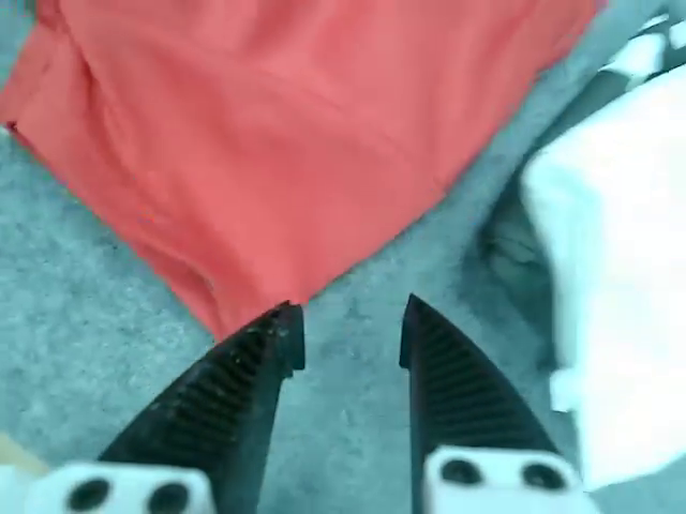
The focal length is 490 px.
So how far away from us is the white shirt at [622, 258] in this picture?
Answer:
approx. 18.0 centimeters
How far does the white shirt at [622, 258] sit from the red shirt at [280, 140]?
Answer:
approx. 13.3 centimeters
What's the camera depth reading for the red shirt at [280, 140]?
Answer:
approx. 17.9 centimeters
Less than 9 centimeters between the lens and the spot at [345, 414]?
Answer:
no
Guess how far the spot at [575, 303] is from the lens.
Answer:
approx. 18.5 centimeters
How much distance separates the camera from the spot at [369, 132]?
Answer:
approx. 18.9 centimeters
